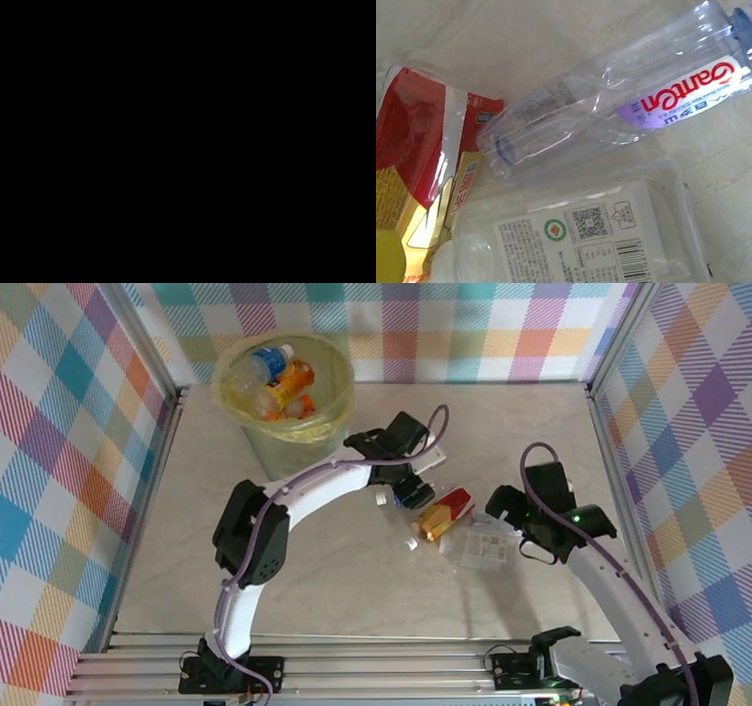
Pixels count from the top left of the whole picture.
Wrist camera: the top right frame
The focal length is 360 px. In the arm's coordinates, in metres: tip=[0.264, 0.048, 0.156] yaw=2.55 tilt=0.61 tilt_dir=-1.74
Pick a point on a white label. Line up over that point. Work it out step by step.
White label: at (590, 257)
Going straight down, the gripper lands at: (632, 196)
Error right in the picture ≈ -0.024 m
Error up in the picture ≈ -0.033 m
Picture right, in the arm's axes = (cos(yaw), sin(yaw)) = (cos(2.55), sin(2.55)) = (-0.830, 0.558)
Picture up, in the arm's axes = (-sin(yaw), cos(yaw)) = (-0.558, -0.830)
Move = error right × picture right + error up × picture up = -0.024 × (-0.830, 0.558) + (-0.033) × (-0.558, -0.830) = (0.038, 0.014) m
Goal = tip + move = (0.264, 0.048) + (0.038, 0.014) = (0.302, 0.062) m
Distance to move = √(0.038² + 0.014²) = 0.040 m
Lined up to begin with (within 0.02 m)? 0.040 ≥ 0.02, so no
